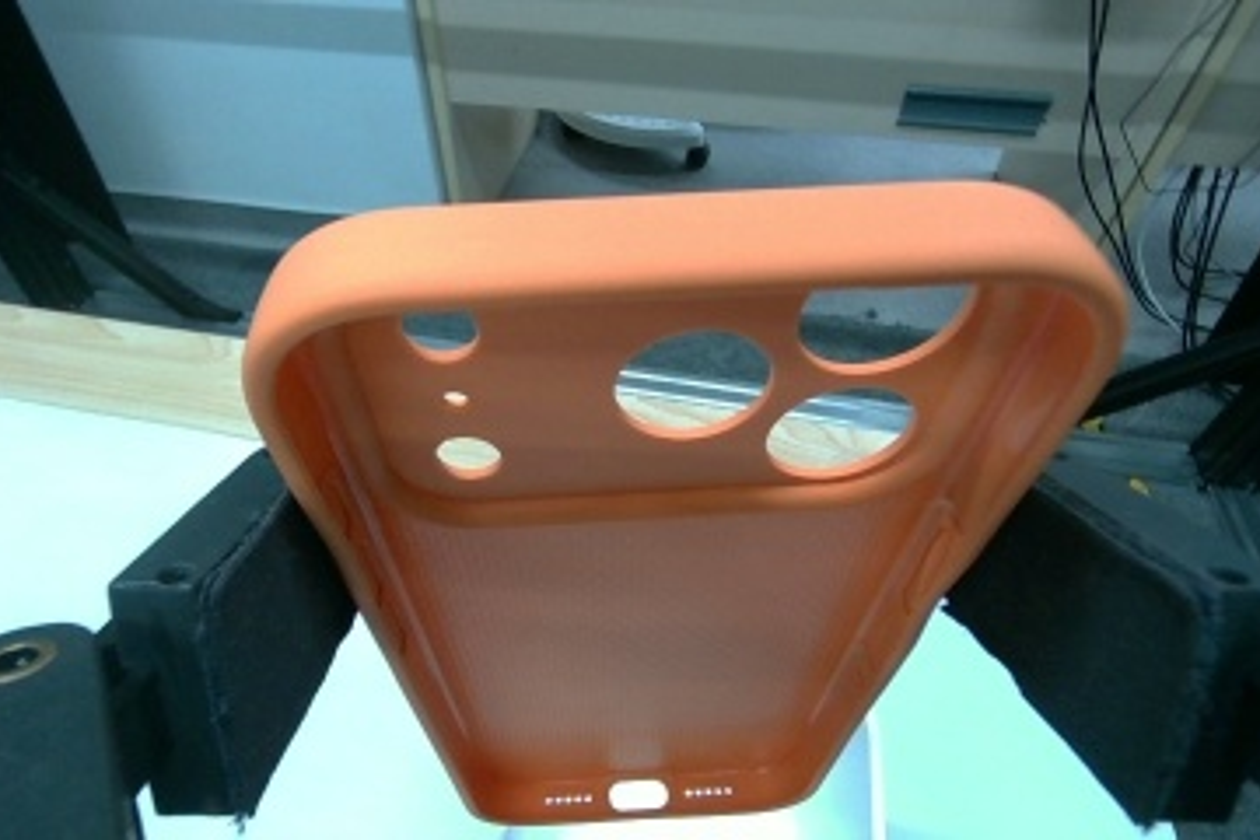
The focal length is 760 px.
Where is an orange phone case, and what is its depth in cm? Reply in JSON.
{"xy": [666, 526], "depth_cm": 8.6}
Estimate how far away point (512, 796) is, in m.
0.17
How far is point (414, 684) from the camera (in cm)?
10.6
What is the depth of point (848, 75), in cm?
119.4
